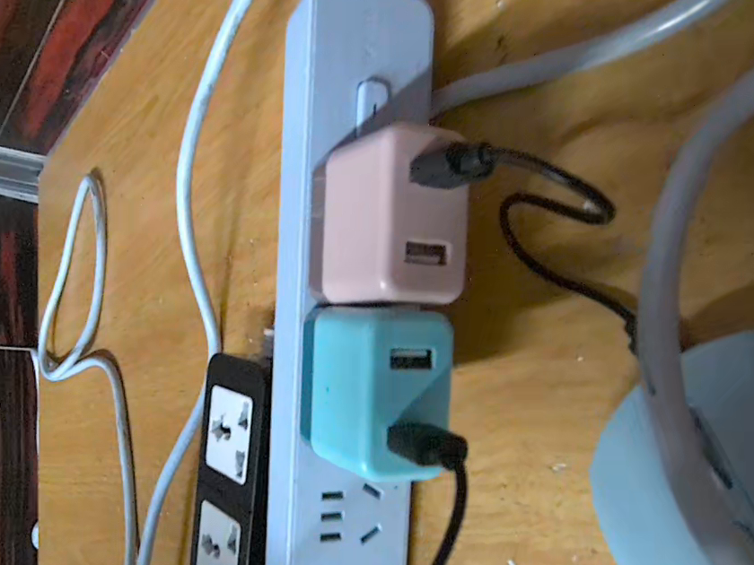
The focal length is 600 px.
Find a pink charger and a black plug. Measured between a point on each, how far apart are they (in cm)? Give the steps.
Pink charger: at (395, 227), depth: about 14.4 cm
Black plug: at (425, 444), depth: about 13.9 cm
Difference in the image plane: about 4.8 cm
Depth difference = 14.4 - 13.9 = 0.5 cm
Total distance = sqrt(difference in the image plane^2 + depth difference^2) = sqrt(4.8^2 + 0.5^2) = 4.8 cm
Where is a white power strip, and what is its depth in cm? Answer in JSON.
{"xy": [359, 44], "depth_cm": 17.9}
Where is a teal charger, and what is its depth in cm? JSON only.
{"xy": [383, 351], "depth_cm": 14.6}
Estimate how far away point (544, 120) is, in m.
0.18
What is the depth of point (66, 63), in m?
0.54
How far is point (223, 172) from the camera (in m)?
0.33
